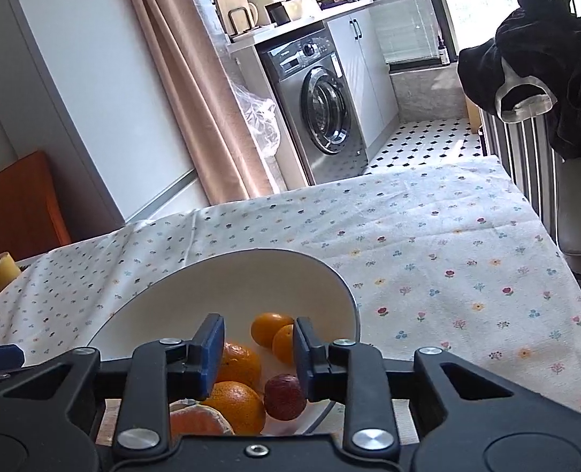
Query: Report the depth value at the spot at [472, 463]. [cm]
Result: 4.9 centimetres
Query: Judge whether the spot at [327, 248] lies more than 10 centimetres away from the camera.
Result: Yes
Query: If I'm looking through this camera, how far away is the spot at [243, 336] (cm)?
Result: 27.1 centimetres
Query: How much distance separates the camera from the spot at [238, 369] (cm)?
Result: 21.2 centimetres
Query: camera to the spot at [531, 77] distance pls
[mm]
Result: 786 millimetres
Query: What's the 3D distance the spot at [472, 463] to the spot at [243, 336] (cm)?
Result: 23.3 centimetres
